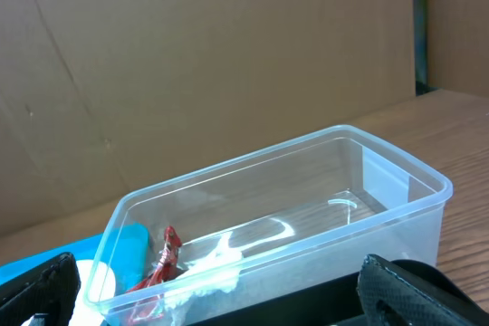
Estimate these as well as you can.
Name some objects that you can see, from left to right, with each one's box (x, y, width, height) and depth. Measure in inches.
clear plastic container: [85, 126, 368, 200], 16.1 in
red plastic wrapper: [126, 225, 56, 100], 12.8 in

